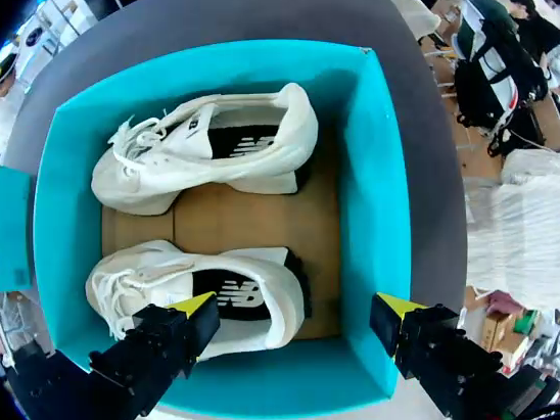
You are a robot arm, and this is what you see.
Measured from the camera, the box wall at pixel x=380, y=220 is fifteen centimetres away.
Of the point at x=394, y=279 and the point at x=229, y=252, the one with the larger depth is the point at x=229, y=252.
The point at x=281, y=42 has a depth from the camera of fourteen centimetres.
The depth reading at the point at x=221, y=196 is twenty-six centimetres.
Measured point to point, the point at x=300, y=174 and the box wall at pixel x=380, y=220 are thirteen centimetres apart.
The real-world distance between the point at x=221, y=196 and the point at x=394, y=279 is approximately twenty-one centimetres.
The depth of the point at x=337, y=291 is twenty-five centimetres.
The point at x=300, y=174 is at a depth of twenty-six centimetres.
